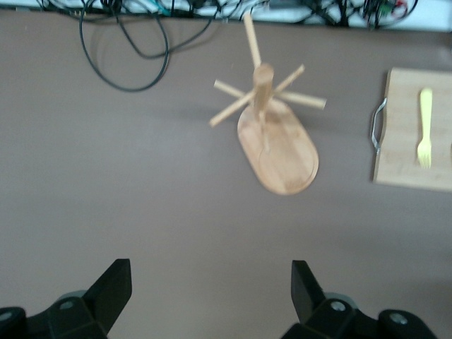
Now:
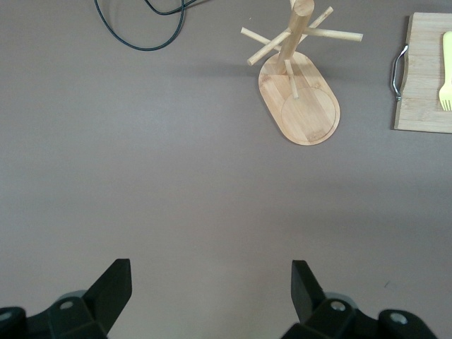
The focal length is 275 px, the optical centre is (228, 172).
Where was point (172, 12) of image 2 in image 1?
[157, 57]
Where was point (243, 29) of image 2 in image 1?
[216, 81]
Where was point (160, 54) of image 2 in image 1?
[143, 95]
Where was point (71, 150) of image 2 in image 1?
[49, 185]
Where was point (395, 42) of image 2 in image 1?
[375, 95]
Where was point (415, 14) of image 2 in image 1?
[393, 71]
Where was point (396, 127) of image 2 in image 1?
[375, 180]
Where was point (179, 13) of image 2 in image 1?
[163, 58]
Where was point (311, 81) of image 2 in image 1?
[291, 130]
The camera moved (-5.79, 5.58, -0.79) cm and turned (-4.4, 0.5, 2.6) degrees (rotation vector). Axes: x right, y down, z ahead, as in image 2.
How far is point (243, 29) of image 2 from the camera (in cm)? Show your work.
In image 1: (216, 81)
Lens distortion: small
Without the rotation = (216, 81) rotated by (4.4, -0.5, -2.6) degrees = (208, 58)
Shift in x = 208 - 243 = -35 px
Pixels from centre = 208 - 228 = -20 px
Depth = (focal length × move right - pixels from centre × move ahead) / shift = (275 × (-5.79) - (-20) × (-0.79)) / (-35) = (-1592.25 - 15.8) / (-35) = -1608.05 / (-35) = 45.9 cm
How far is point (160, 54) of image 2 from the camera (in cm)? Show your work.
In image 1: (143, 95)
Lens distortion: small
Without the rotation = (143, 95) rotated by (4.4, -0.5, -2.6) degrees = (134, 76)
Shift in x = 134 - 160 = -26 px
Pixels from centre = 134 - 228 = -94 px
Depth = (focal length × move right - pixels from centre × move ahead) / shift = (275 × (-5.79) - (-94) × (-0.79)) / (-26) = (-1592.25 - 74.26) / (-26) = -1666.51 / (-26) = 64.1 cm
